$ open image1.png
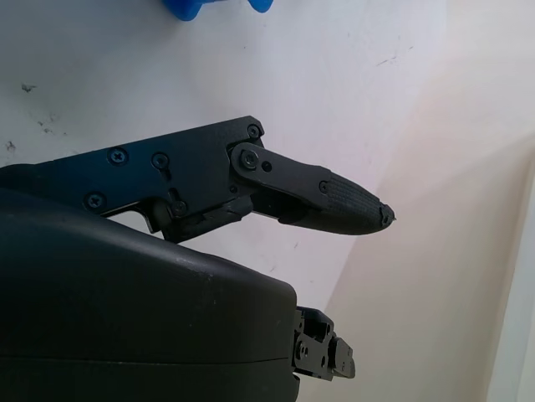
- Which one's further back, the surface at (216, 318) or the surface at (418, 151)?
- The surface at (418, 151).
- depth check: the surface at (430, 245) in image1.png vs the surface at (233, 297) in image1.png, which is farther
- The surface at (430, 245) in image1.png.
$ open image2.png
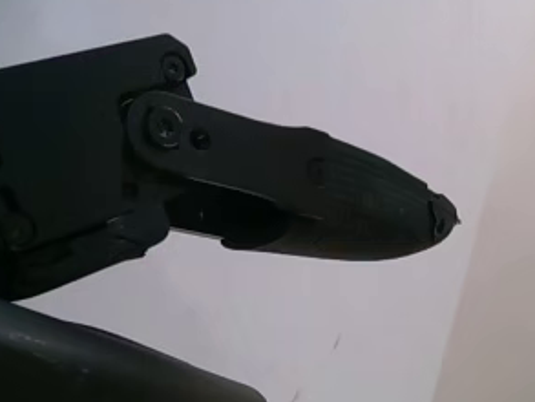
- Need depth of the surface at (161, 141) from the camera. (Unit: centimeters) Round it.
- 9 cm.
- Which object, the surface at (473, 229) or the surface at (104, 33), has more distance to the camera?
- The surface at (473, 229).
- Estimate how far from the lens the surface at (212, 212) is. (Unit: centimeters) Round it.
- 10 cm.
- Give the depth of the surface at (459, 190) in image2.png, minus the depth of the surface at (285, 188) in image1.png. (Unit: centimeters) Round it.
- 44 cm.
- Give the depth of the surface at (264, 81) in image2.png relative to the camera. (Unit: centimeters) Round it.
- 32 cm.
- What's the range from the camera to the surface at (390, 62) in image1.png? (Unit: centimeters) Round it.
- 50 cm.
